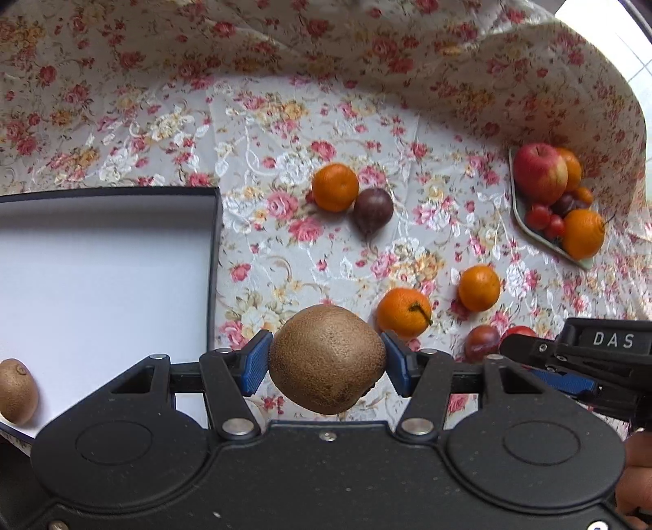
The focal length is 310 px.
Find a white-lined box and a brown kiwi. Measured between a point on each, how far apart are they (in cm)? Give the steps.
White-lined box: pixel (102, 265), depth: about 20.0 cm
Brown kiwi: pixel (326, 359), depth: about 11.4 cm
Difference across the image: about 18.9 cm
Depth difference = 20.0 - 11.4 = 8.6 cm
Total distance = sqrt(difference across the image^2 + depth difference^2) = sqrt(18.9^2 + 8.6^2) = 20.8 cm
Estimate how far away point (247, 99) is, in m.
0.282
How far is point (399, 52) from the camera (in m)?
0.270
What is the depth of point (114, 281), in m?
0.199
